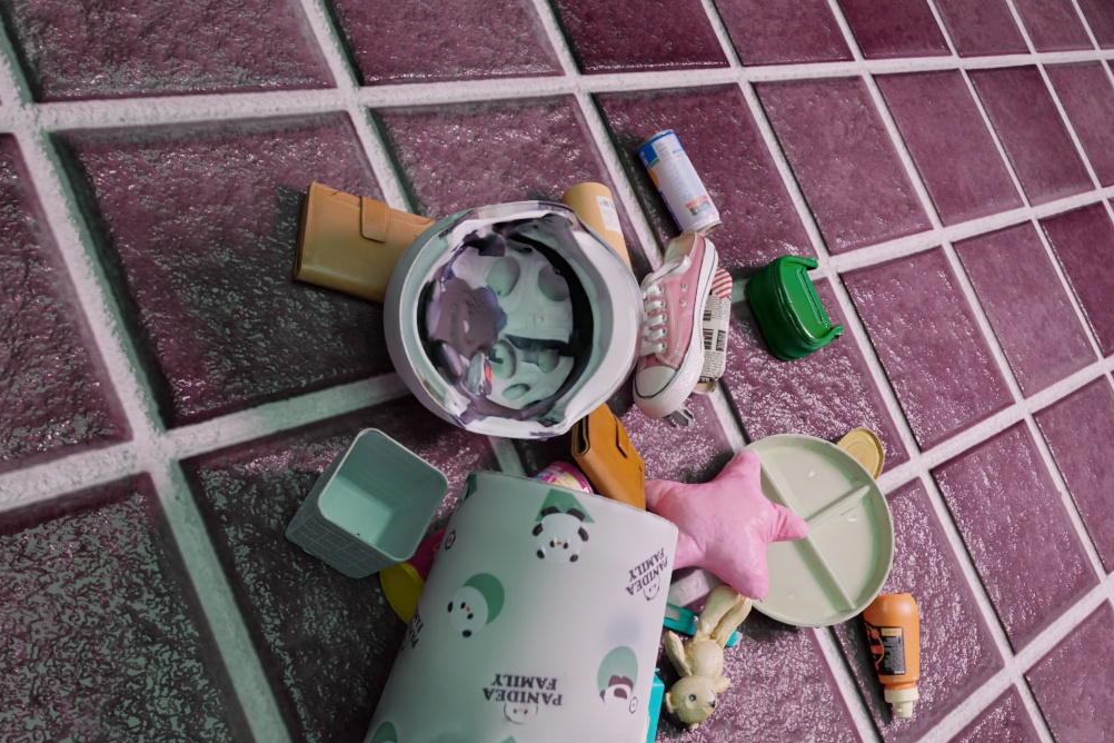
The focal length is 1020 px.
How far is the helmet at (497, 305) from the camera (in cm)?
99.6
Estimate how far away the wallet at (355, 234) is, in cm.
101.0
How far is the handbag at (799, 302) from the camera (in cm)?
134.2
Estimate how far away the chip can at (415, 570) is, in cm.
96.4
